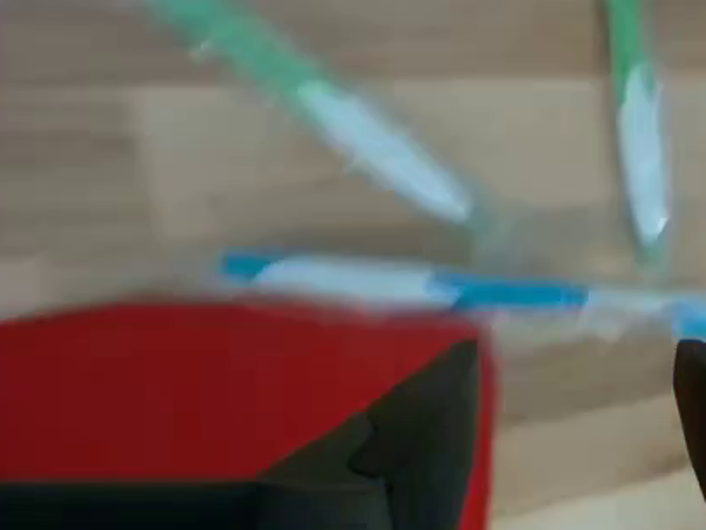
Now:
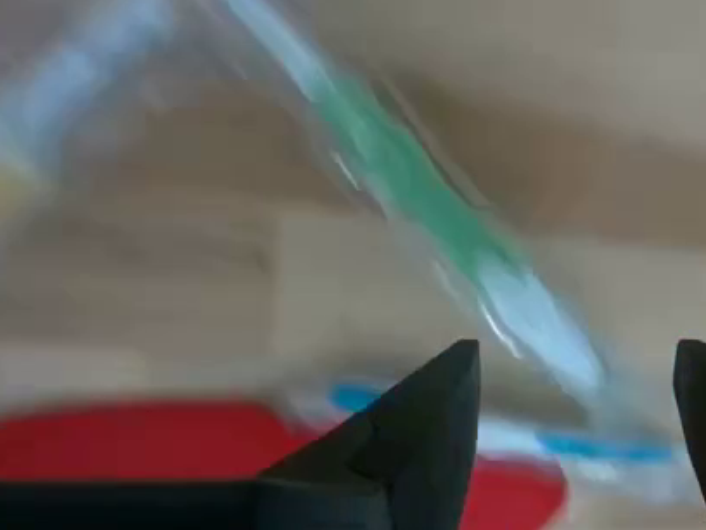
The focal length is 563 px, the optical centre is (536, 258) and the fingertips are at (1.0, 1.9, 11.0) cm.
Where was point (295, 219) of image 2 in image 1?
[147, 99]
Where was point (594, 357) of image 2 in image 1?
[465, 194]
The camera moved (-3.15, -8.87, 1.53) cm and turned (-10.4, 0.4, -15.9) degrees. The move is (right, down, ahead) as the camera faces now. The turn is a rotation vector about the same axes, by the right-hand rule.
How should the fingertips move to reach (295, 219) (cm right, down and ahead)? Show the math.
Same point in image 1: (147, 99)
Lens distortion: small
With the camera's turn undone = (147, 99) rotated by (10.4, -0.4, 15.9) degrees = (184, -134)
Parallax in y = -134 - 219 = -353 px
Pixels from centre = -134 - 258 = -392 px
Depth = (focal length · move down - pixels from centre · move ahead) / parallax = (563 · (-8.87) - (-392) · 1.53) / (-353) = (-4993.81 - (-599.76)) / (-353) = -4394.05 / (-353) = 12.4 cm
Right of the camera = (x - centre x) · depth / focal length = (295 - 536) · 12.4 / 563 = -5.3 cm
Down from the camera = (y - centre y) · depth / focal length = (219 - 258) · 12.4 / 563 = -0.9 cm
Offset = (right, down, depth) - fingertips = (-5.3, -0.9, 12.4) - (1.0, 1.9, 11.0) = (-6.3, -2.8, 1.4) cm
If I closed now, would that point be between the fingertips? no
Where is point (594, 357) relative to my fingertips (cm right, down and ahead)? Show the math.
Same point in image 1: (465, 194)
Lens distortion: small
With the camera's turn undone = (465, 194) rotated by (10.4, -0.4, 15.9) degrees = (494, 70)
Parallax in y = 70 - 357 = -287 px
Pixels from centre = 70 - 258 = -188 px
Depth = (focal length · move down - pixels from centre · move ahead) / parallax = (563 · (-8.87) - (-188) · 1.53) / (-287) = (-4993.81 - (-287.64)) / (-287) = -4706.17 / (-287) = 16.4 cm
Right of the camera = (x - centre x) · depth / focal length = (594 - 536) · 16.4 / 563 = 1.7 cm
Down from the camera = (y - centre y) · depth / focal length = (357 - 258) · 16.4 / 563 = 2.9 cm
Offset = (right, down, depth) - fingertips = (1.7, 2.9, 16.4) - (1.0, 1.9, 11.0) = (0.7, 1.0, 5.4) cm
If I closed now, would that point be between the fingertips? no
